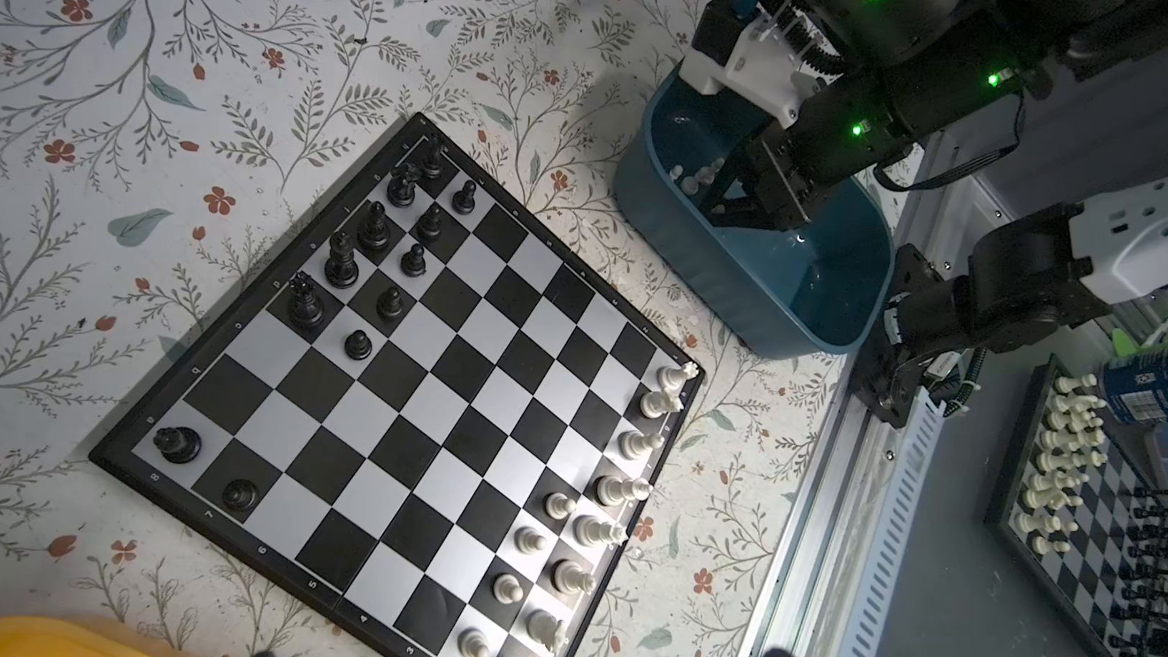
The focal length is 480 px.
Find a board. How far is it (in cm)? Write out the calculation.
Pixel: (404, 454)
Edges: (308, 603), (556, 237)
Span in pixels = √((556 - 308)² + (603 - 237)²) = 442 px
True span ≈ 27.8 cm
Depth = focal length × true span / span in pixels = 480 × 27.8 / 442 = 30.2 cm
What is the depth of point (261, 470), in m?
0.266
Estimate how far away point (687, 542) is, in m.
0.372
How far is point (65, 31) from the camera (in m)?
0.286
